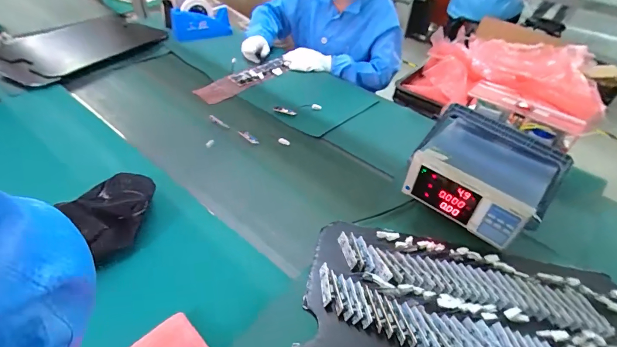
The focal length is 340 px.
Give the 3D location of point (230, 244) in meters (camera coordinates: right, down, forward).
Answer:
(-0.144, 0.131, 0.635)

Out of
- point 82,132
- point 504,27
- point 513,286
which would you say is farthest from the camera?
point 504,27

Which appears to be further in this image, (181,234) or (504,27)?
(504,27)

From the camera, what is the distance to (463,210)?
0.632 meters

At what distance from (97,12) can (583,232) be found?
1916mm

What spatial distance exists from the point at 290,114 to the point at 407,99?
1.381 ft

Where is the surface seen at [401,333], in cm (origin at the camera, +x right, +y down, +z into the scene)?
(13.0, 22.2, 47.9)

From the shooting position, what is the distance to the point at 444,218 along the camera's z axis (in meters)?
0.693

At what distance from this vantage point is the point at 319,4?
123.2 centimetres

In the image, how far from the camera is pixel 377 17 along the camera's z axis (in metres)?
1.144

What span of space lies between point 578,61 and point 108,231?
4.231 ft

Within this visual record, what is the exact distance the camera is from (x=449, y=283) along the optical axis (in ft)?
1.803

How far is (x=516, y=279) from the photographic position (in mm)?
562

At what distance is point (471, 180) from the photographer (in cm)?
59.5

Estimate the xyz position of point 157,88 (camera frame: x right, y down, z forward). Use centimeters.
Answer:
(-45.9, -26.0, 104.9)

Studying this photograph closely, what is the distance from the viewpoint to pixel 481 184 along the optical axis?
0.589 metres

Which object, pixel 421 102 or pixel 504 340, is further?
pixel 421 102

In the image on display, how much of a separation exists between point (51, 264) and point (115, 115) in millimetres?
858

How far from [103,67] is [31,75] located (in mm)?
202

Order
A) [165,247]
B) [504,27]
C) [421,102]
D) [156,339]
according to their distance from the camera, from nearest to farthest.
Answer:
[156,339] → [165,247] → [421,102] → [504,27]

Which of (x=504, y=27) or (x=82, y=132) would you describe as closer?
(x=82, y=132)

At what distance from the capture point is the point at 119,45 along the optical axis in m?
1.469

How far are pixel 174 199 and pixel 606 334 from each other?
0.734m
